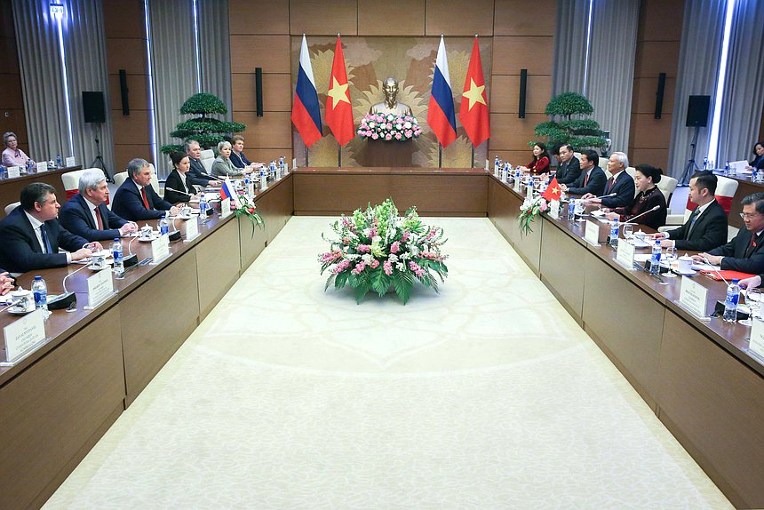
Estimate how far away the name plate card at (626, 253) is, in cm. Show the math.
Edges: (628, 240), (626, 267)
Actual span ≈ 15.5 cm
Apparent span = √((628 − 626)² + (267 − 240)²) = 27 px
Focal length ≈ 660 px
Depth = focal length × actual span ÷ apparent span = 660 × 15.5 ÷ 27 = 378.9 cm
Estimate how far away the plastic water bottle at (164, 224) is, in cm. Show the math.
Edges: (164, 211), (166, 234)
Actual span ≈ 14.6 cm
Apparent span = √((166 − 164)² + (234 − 211)²) = 23 px
Depth = focal length × actual span ÷ apparent span = 660 × 14.6 ÷ 23 = 419.0 cm
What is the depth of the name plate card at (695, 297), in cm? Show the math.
Edges: (682, 277), (705, 318)
Actual span ≈ 20.6 cm
Apparent span = √((705 − 682)² + (318 − 277)²) = 47 px
Depth = focal length × actual span ÷ apparent span = 660 × 20.6 ÷ 47 = 289.3 cm
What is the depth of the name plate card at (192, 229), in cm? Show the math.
Edges: (192, 215), (192, 240)
Actual span ≈ 16.5 cm
Apparent span = 240 − 215 = 25 px
Depth = focal length × actual span ÷ apparent span = 660 × 16.5 ÷ 25 = 435.6 cm
